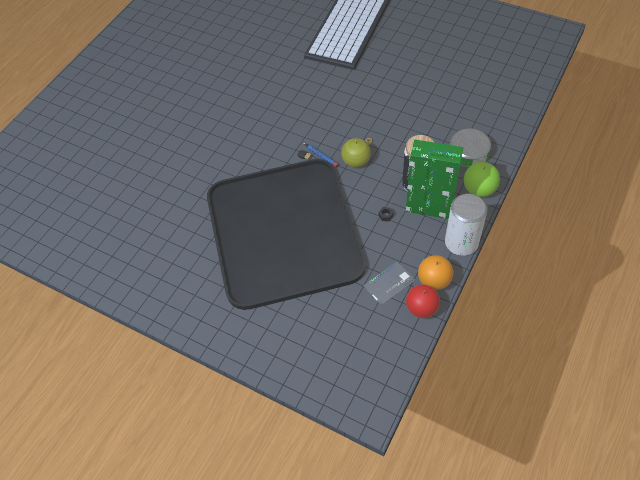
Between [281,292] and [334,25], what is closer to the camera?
[281,292]

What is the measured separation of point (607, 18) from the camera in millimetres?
2842

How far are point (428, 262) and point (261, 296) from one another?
32.3 cm

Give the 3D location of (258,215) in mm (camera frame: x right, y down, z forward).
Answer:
(-127, -51, 1409)

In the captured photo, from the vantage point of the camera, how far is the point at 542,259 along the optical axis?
2231 millimetres

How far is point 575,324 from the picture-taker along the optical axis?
6.889ft

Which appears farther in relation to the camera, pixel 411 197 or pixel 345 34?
pixel 345 34

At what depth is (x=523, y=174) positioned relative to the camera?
242.4 cm

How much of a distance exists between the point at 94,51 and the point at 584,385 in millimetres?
1640

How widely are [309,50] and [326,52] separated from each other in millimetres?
42

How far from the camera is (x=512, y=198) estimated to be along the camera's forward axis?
2.370 meters

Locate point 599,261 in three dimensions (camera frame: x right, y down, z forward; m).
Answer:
(0.909, 0.070, 2.215)

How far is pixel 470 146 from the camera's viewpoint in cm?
143.6

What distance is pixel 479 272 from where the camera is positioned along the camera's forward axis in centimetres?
221.8

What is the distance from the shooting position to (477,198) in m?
1.256

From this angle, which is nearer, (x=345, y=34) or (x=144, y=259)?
(x=144, y=259)

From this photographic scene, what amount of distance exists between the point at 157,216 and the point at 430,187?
0.567 meters

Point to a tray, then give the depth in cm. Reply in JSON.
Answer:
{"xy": [283, 234], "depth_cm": 137.9}
